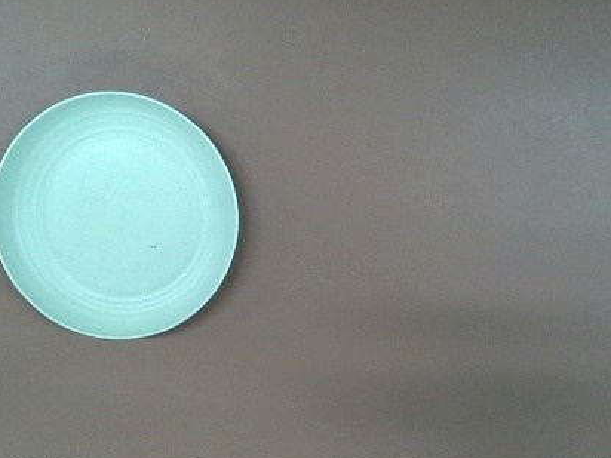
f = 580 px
Is the surface at (117, 157) less than 30cm from the camera? True or false?
Answer:
false
Distance of the surface at (405, 243) relative to the surface at (85, 132)?
Answer:
~32cm
Looking at this photo, what's the depth of the surface at (85, 132)?
Answer:
~52cm
Let me know the depth of the surface at (417, 319).
Answer:
~57cm
Please compute the straight-line distance between the surface at (321, 89) and the surface at (501, 140).
Answer:
~18cm
Distance from the surface at (55, 24) to the surface at (117, 157)?
Answer:
~13cm
